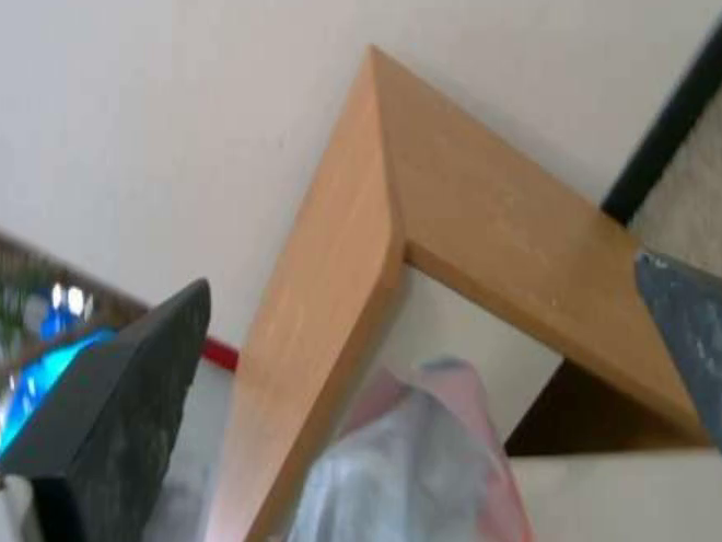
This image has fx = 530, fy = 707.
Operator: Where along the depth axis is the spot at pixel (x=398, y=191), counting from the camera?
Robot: about 41.1 centimetres
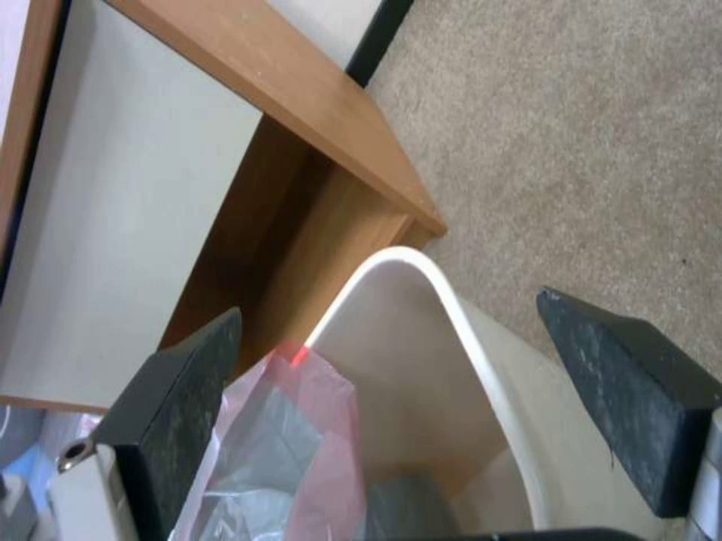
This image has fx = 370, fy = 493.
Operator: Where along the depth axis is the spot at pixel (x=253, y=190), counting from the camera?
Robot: about 74.6 centimetres
